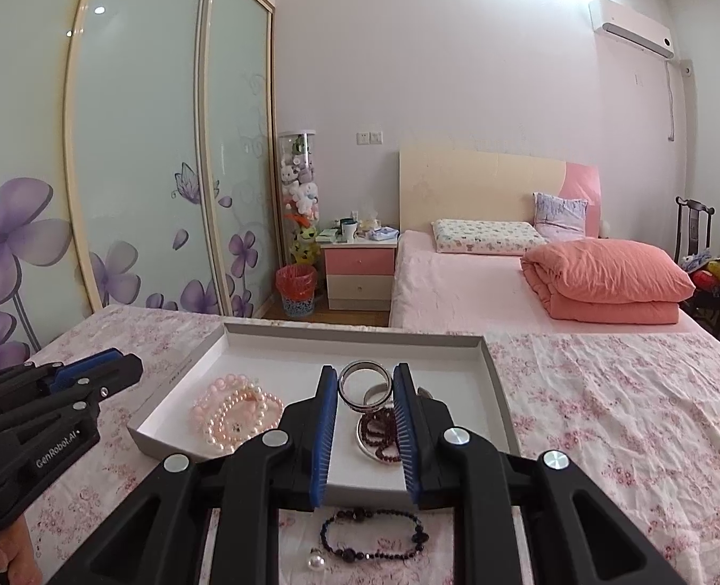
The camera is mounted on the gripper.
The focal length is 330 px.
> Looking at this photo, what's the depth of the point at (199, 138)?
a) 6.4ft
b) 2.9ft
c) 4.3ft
c
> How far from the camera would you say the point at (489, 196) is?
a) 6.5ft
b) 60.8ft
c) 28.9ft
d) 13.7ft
a
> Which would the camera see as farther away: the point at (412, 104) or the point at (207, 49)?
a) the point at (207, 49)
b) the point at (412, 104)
b
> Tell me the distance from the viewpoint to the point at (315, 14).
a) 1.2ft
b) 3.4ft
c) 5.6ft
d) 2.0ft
c
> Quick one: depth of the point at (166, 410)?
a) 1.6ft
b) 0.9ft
b
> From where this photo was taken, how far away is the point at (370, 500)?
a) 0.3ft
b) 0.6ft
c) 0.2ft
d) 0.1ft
b
